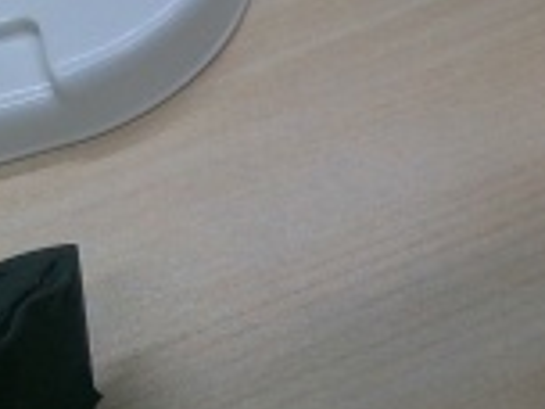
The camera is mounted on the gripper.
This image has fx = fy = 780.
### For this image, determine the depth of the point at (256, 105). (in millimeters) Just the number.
132

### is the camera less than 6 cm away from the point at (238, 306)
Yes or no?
no

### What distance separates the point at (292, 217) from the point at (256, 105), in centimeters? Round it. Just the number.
2

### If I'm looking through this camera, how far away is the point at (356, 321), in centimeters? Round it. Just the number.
11

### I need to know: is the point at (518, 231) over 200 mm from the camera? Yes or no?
no

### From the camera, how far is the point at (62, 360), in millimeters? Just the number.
86

